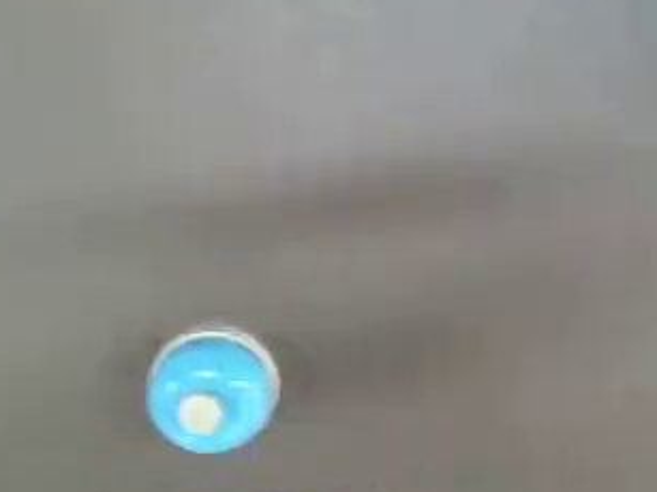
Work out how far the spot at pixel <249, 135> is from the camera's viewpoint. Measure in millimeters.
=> 403 mm
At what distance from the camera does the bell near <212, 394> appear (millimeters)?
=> 395 mm
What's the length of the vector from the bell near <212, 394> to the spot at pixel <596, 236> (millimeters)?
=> 202 mm
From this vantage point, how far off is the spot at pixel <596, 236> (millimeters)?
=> 404 mm
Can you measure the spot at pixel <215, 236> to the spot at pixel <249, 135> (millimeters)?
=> 52 mm
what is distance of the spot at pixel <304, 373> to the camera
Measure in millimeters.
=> 426 mm
